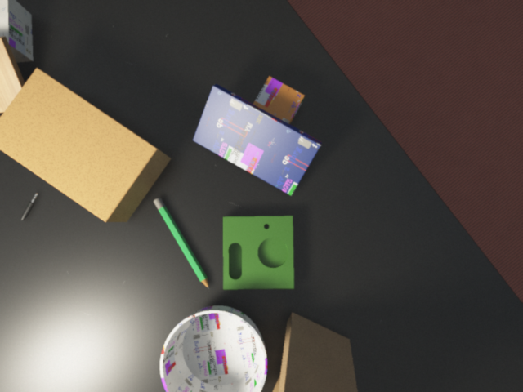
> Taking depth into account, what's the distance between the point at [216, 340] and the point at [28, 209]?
~12.0 inches
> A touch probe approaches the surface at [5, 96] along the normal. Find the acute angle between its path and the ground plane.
~53°
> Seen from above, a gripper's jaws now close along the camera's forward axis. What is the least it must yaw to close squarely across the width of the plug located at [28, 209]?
~62°
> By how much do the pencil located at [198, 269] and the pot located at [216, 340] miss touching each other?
~0.9 inches
